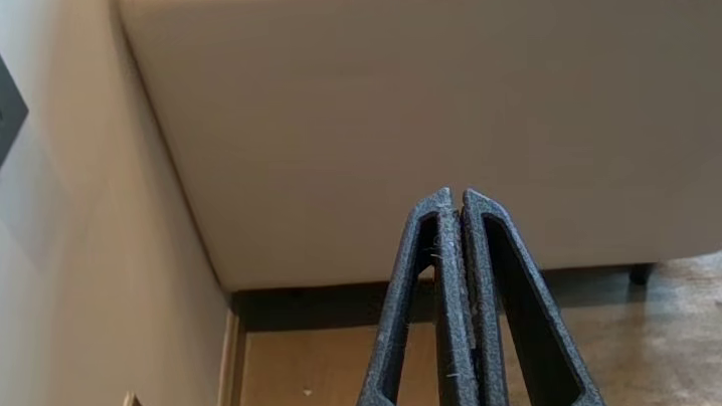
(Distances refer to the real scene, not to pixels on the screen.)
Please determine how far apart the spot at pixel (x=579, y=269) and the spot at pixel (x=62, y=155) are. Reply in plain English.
Estimated: 37.8 inches.

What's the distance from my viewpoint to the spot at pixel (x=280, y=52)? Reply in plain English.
Roughly 30.0 inches from the viewpoint.

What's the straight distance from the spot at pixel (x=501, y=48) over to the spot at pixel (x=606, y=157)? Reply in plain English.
Close to 9.6 inches.

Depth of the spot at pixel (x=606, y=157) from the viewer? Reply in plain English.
The depth is 35.0 inches.

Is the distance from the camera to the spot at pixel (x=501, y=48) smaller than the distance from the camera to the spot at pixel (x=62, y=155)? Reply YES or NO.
NO

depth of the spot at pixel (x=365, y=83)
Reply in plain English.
Its depth is about 31.3 inches.

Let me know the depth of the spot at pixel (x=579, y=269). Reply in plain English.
Somewhere near 48.7 inches.

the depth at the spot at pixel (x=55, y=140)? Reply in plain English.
That's 22.1 inches.

